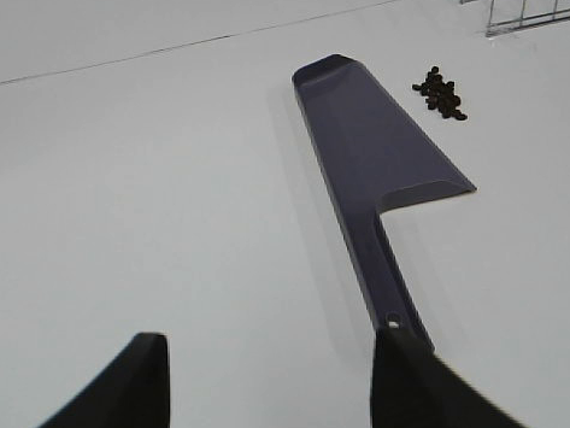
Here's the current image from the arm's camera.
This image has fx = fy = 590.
**Does the beans sit beyond the 0.24 m mark from the camera? (yes/no)**
yes

**Give me the depth of point 106,309. In meters, please.**
approx. 0.441 m

